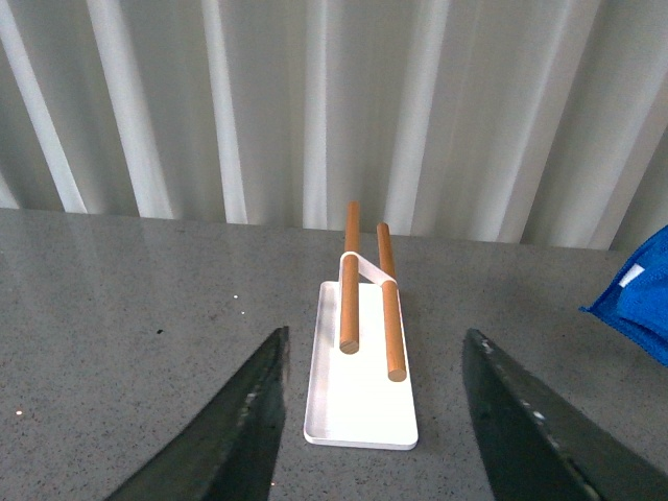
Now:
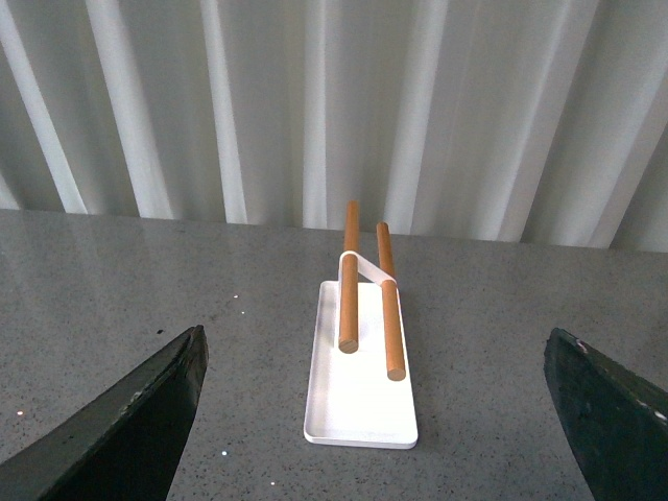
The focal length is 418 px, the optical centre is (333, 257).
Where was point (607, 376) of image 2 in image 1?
on the gripper
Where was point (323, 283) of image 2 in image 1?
[323, 283]
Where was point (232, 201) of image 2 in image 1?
[232, 201]
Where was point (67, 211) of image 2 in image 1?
[66, 210]
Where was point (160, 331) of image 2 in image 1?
[159, 331]
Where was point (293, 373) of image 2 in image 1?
[293, 373]
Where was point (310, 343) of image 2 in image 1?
[310, 344]
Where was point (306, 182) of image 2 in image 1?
[306, 182]
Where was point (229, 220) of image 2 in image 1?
[229, 220]
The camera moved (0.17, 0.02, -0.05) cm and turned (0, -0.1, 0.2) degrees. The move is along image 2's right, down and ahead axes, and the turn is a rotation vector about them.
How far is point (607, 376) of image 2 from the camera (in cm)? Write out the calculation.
Same point in image 1: it moves with the camera, so can't triangulate
Depth ≈ 8.0 cm
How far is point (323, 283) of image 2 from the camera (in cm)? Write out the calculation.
Same point in image 1: (323, 283)
Lens distortion: small
Corrected for the turn = (323, 283) rotated by (0, 0.1, -0.2) degrees = (324, 283)
Shift in x = 324 - 323 = 1 px, too small to triangulate
Depth ≈ 58.9 cm
